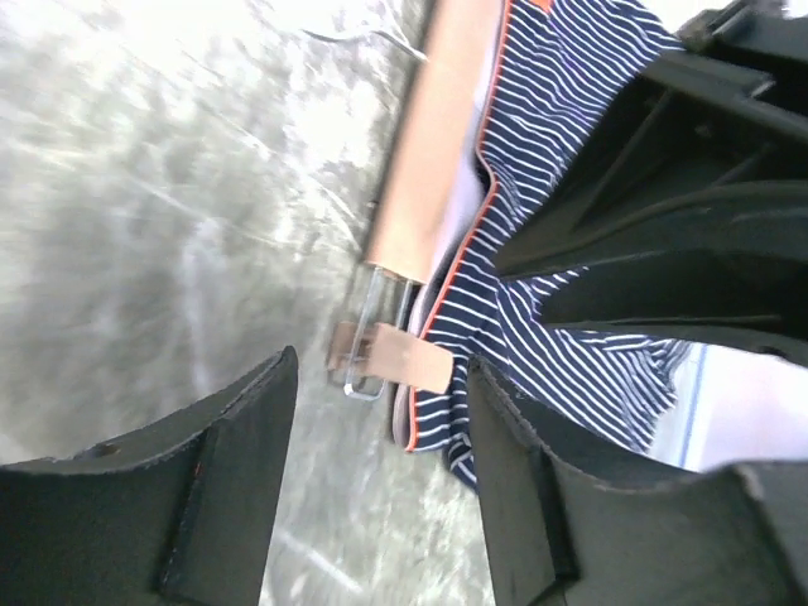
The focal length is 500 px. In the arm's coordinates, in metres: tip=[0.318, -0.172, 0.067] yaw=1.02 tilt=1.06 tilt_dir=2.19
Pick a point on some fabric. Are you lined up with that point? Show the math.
Fabric: at (564, 62)
Going straight down, the gripper lands at: (306, 356)
Offset right in the image ≈ 0.158 m
Offset up in the image ≈ 0.170 m
Image right, in the arm's axes = (cos(yaw), sin(yaw)) = (cos(1.02), sin(1.02)) = (0.523, 0.852)
Image up, in the arm's axes = (-sin(yaw), cos(yaw)) = (-0.852, 0.523)
Move = offset right · image right + offset up · image up = 0.158 · (0.523, 0.852) + 0.170 · (-0.852, 0.523) = (-0.062, 0.224) m
Goal = tip + move = (0.318, -0.172) + (-0.062, 0.224) = (0.256, 0.052) m
Length of the move = √((-0.062)² + 0.224²) = 0.232 m
Lined up (within 0.02 m)? 0.232 ≥ 0.02, so no
